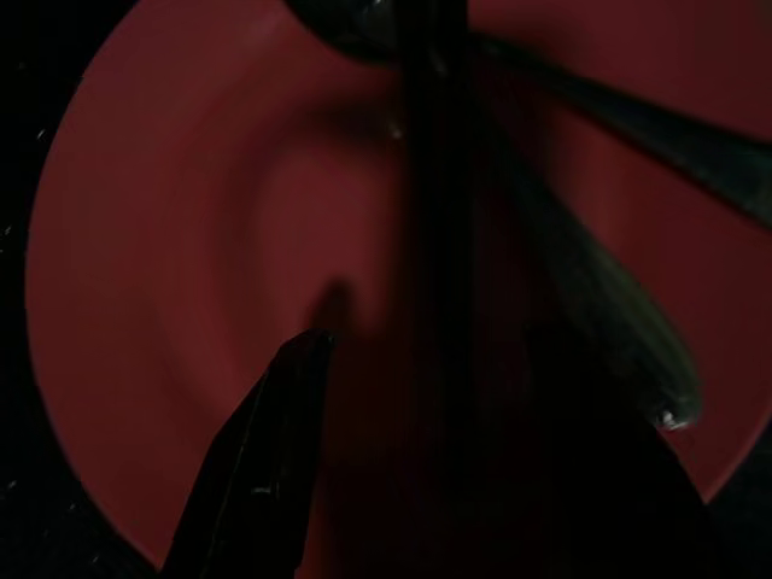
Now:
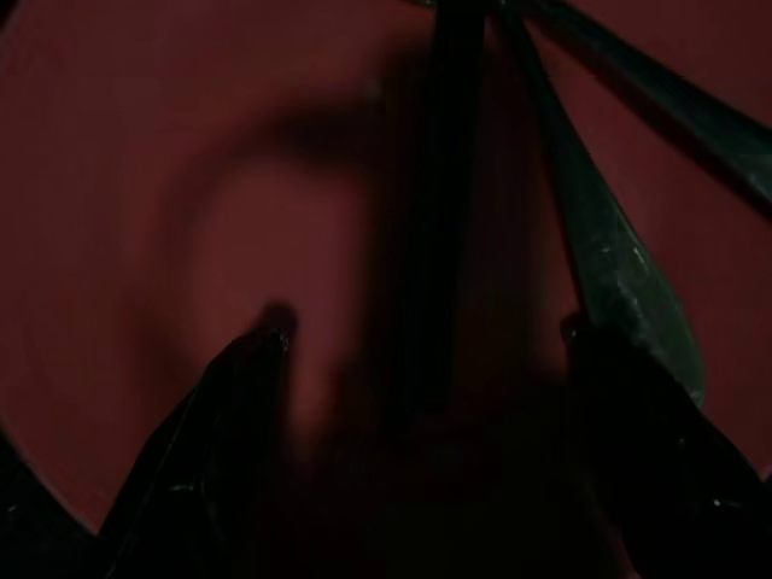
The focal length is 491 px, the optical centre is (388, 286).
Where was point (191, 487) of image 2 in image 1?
on the gripper
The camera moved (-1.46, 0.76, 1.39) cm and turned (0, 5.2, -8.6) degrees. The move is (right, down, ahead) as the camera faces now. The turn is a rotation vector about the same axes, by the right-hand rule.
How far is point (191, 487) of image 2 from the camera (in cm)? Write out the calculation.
In image 1: it moves with the camera, so can't triangulate
Depth ≈ 6.7 cm
